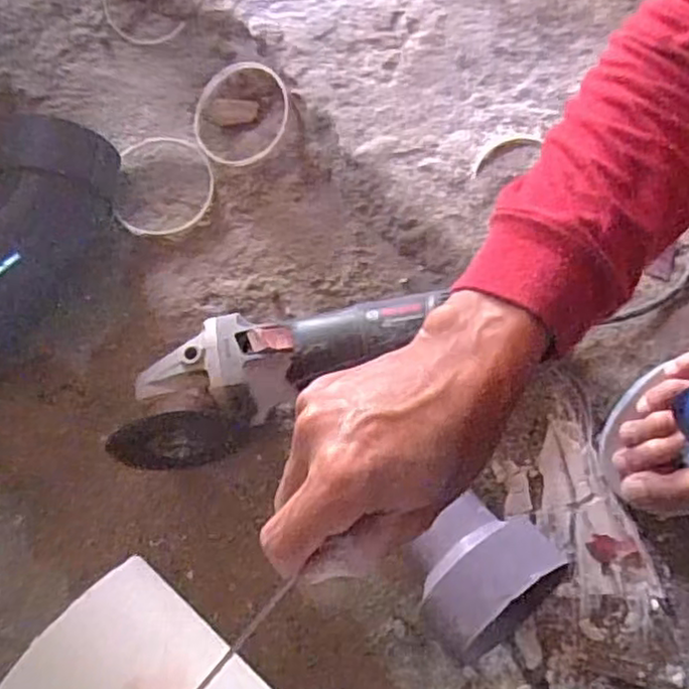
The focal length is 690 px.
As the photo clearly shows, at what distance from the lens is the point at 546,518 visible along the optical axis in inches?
19.45

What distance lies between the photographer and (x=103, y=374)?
53.9 cm

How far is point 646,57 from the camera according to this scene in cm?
31.9

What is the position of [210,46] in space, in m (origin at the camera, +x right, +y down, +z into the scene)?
(-0.122, -0.270, 0.621)

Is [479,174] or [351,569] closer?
[351,569]

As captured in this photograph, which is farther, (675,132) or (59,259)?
(59,259)

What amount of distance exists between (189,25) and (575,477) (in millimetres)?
512

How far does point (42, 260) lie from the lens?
0.529 m

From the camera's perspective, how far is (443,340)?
30.4 cm

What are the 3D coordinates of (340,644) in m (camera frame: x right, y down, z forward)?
(-0.002, 0.209, 0.477)

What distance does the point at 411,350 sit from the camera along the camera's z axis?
0.310 m

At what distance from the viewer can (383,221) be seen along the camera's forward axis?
21.73 inches

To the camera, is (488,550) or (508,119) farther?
(508,119)

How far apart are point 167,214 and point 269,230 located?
89 mm

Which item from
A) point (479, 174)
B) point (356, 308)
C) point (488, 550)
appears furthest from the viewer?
point (479, 174)

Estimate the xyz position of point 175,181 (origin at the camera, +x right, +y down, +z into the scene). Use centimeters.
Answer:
(-14.6, -14.1, 59.3)

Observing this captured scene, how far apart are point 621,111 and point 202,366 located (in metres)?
0.294

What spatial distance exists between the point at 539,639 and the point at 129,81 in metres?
0.579

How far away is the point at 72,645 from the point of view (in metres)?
0.297

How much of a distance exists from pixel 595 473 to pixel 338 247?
264mm

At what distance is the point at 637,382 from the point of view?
484mm

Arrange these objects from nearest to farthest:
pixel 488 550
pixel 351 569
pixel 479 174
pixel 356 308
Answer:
1. pixel 351 569
2. pixel 488 550
3. pixel 356 308
4. pixel 479 174

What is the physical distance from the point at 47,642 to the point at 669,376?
40.6cm
